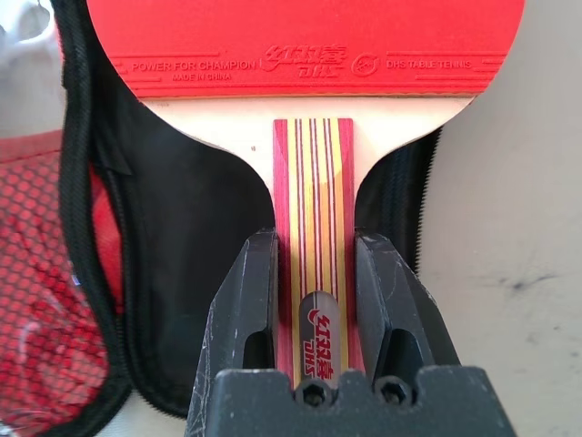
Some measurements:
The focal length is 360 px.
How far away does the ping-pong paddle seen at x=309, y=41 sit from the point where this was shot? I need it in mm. 106 millimeters
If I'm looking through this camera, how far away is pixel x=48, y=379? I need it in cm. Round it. 15 centimeters
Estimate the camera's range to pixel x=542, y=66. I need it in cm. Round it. 15 centimeters
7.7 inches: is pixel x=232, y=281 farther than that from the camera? Nope
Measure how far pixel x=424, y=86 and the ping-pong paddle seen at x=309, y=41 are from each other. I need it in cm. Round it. 4 centimeters
